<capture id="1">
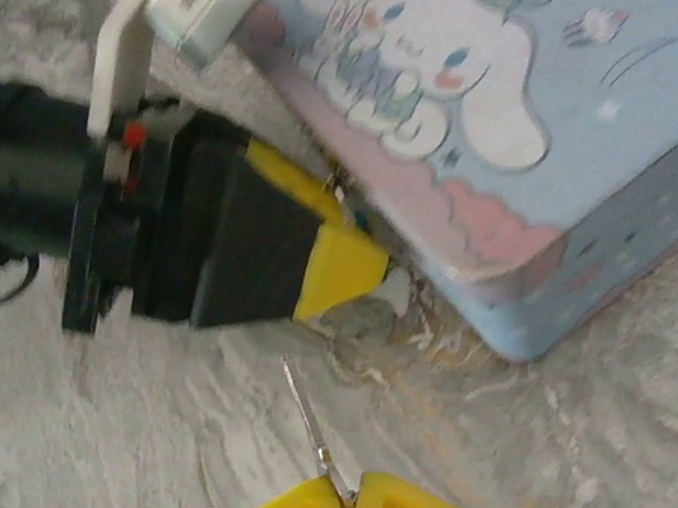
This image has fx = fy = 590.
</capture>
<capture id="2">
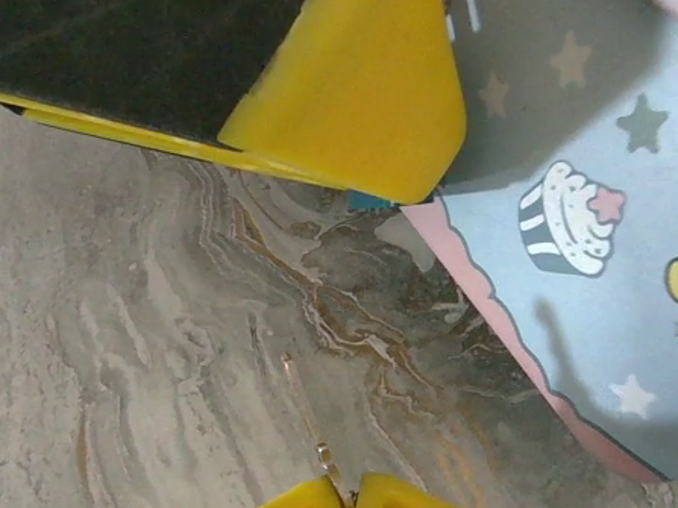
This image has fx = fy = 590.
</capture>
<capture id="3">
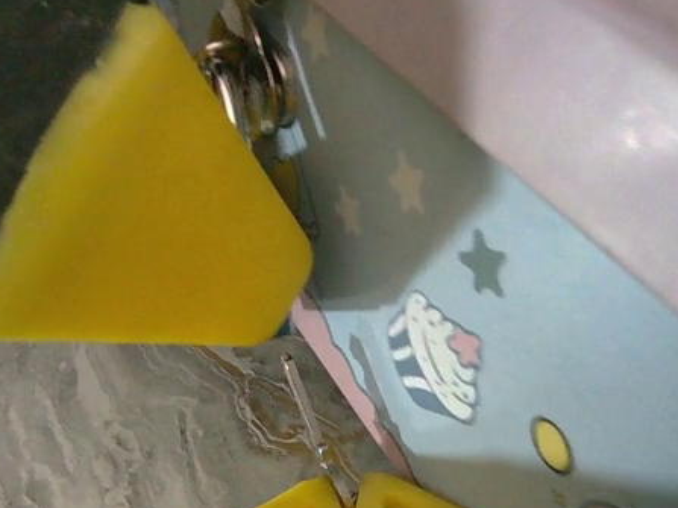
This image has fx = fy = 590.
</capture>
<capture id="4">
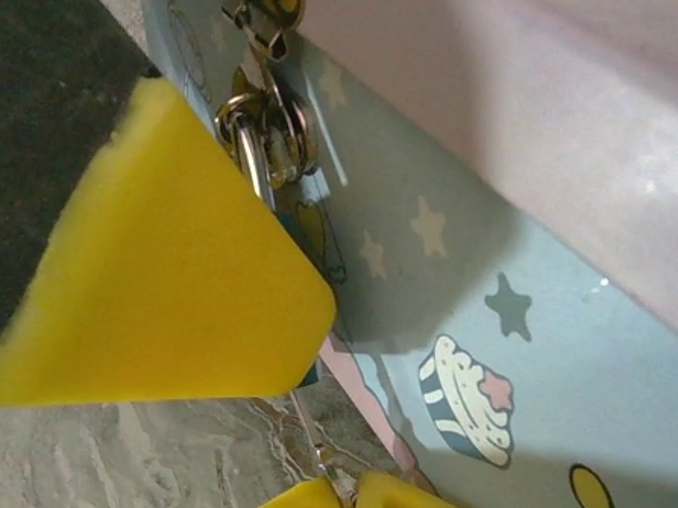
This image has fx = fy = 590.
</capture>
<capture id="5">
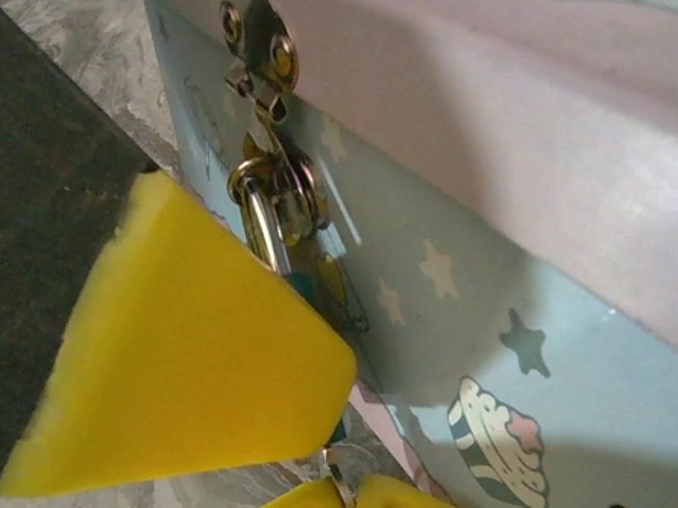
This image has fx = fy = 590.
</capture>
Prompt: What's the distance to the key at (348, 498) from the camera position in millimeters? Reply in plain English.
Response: The distance between the camera and the key at (348, 498) comes out to 82 mm.

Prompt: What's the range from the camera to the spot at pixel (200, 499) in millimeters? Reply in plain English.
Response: The z-distance from the camera to the spot at pixel (200, 499) is 177 mm.

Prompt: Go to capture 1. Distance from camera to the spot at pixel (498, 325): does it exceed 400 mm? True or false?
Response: false

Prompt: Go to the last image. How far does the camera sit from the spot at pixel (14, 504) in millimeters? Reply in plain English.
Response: The depth of the spot at pixel (14, 504) is 203 mm.

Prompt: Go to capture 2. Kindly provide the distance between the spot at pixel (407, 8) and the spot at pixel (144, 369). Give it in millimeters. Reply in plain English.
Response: The estimated distance from the spot at pixel (144, 369) to the spot at pixel (407, 8) is 134 mm.

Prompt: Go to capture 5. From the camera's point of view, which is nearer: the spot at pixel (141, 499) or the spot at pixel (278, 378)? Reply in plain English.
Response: Of the spot at pixel (141, 499) and the spot at pixel (278, 378), the camera is closer to the spot at pixel (278, 378).

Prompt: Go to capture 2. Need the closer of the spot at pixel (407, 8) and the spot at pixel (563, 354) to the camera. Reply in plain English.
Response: From the camera's viewpoint, the closer of the spot at pixel (407, 8) and the spot at pixel (563, 354) is the spot at pixel (407, 8).

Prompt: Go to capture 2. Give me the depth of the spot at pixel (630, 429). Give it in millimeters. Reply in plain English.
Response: The distance between the lens and the spot at pixel (630, 429) is 91 mm.

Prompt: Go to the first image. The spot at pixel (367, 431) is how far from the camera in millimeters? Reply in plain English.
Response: From the lens, the spot at pixel (367, 431) is about 224 mm away.

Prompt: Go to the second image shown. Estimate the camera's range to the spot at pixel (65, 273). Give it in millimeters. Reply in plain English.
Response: The spot at pixel (65, 273) lies at roughly 192 mm from the camera.

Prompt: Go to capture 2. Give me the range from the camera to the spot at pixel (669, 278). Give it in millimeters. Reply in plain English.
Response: Looking through the camera, the spot at pixel (669, 278) is about 77 mm away.

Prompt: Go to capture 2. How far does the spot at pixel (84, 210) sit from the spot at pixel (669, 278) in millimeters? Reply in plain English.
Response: From the spot at pixel (669, 278) to the spot at pixel (84, 210) it is 185 mm.

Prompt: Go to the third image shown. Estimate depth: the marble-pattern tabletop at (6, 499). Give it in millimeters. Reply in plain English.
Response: From the lens, the marble-pattern tabletop at (6, 499) is about 159 mm away.

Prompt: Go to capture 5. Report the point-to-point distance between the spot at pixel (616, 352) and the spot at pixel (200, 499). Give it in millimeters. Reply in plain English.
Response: The vector from the spot at pixel (616, 352) to the spot at pixel (200, 499) has a length of 160 mm.

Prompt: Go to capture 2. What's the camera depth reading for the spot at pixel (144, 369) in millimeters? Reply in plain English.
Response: From the lens, the spot at pixel (144, 369) is about 171 mm away.

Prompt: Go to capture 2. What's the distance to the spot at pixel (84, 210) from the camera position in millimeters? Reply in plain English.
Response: Looking through the camera, the spot at pixel (84, 210) is about 205 mm away.

